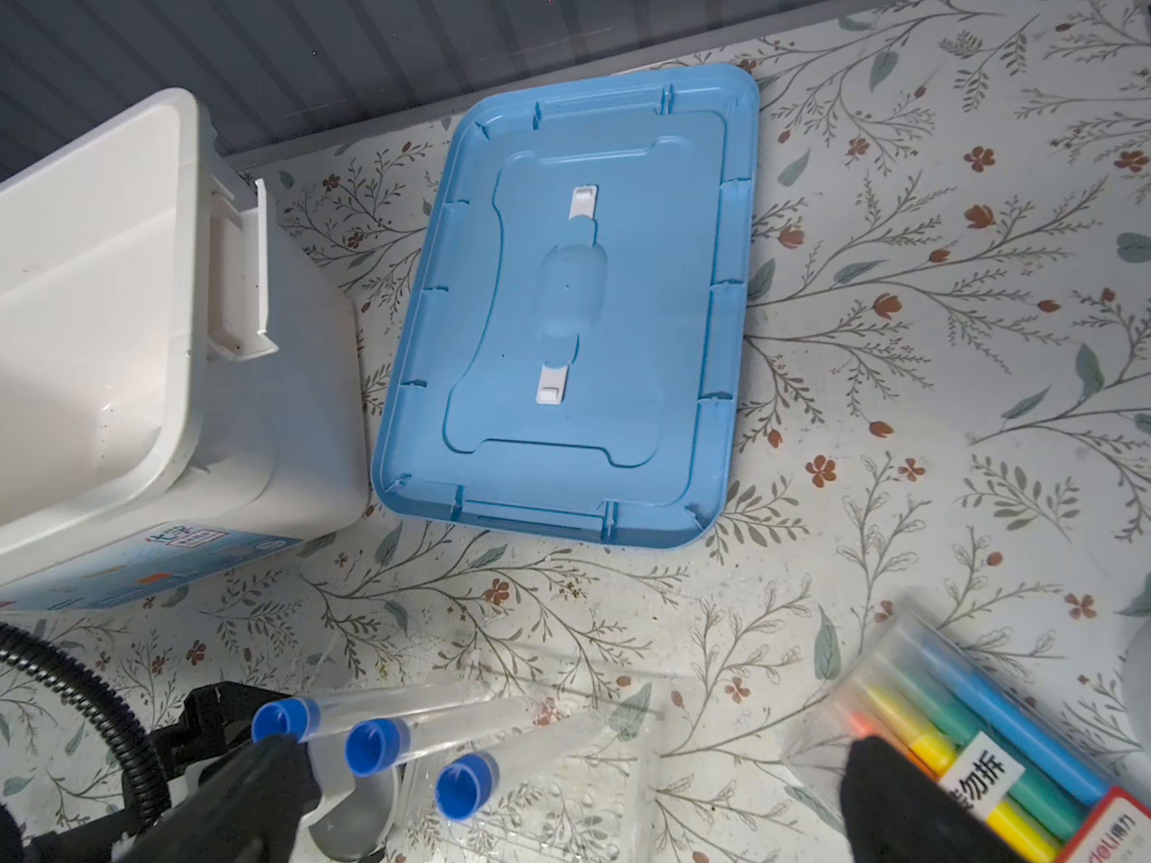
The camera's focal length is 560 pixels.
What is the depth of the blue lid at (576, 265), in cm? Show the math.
Physical span ~ 33.6 cm
Edges: (542, 532), (600, 79)
Span in pixels = sqrt((600 - 542)**2 + (532 - 79)**2) = 457 px
Depth = focal length * physical span / span in pixels = 560 * 33.6 / 457 = 41.2 cm
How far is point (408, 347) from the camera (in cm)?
42.4
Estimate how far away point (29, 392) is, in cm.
46.4
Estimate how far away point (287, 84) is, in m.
0.528
